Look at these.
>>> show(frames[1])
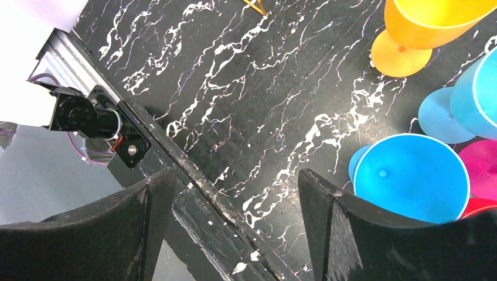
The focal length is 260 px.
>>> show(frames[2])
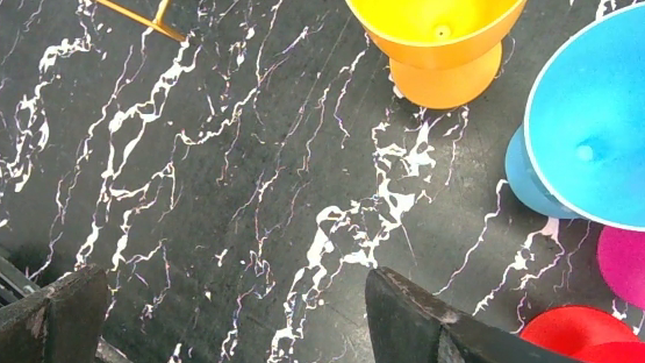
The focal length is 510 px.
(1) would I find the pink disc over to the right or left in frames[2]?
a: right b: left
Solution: a: right
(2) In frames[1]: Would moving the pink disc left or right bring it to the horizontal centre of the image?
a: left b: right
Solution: a: left
